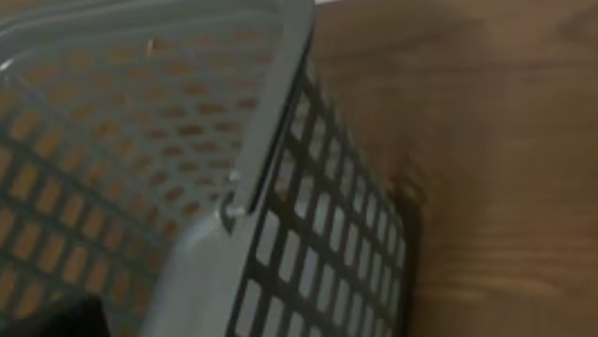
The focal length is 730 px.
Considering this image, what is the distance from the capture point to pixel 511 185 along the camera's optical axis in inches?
23.12

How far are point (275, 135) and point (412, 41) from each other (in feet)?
1.330

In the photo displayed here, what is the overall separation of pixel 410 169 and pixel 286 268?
280 mm

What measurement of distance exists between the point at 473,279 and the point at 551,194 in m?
0.092

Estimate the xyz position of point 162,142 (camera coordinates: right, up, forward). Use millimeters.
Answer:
(-104, 22, 618)

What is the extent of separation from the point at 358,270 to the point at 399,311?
3.71 inches

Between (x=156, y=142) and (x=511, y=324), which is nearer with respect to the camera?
(x=511, y=324)

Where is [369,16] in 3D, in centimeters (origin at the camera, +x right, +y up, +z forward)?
(7.6, 16.2, 77.2)

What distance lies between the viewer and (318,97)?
0.434 metres

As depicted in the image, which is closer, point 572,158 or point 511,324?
point 511,324

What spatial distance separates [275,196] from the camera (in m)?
0.374

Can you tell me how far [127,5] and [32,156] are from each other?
0.161 m

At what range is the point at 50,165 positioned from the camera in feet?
1.948

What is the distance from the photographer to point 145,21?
487 millimetres

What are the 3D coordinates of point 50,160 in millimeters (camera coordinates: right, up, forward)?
(-180, 8, 593)

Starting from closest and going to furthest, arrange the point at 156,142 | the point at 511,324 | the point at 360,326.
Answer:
the point at 360,326
the point at 511,324
the point at 156,142

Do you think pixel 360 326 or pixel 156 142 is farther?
pixel 156 142

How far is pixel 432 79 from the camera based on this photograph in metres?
0.685

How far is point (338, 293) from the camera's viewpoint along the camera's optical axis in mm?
446

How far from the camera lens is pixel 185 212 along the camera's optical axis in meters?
0.682

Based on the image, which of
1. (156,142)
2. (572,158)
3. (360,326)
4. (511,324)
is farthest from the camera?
(156,142)

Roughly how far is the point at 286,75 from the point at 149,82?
203 mm

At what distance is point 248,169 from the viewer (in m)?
0.344
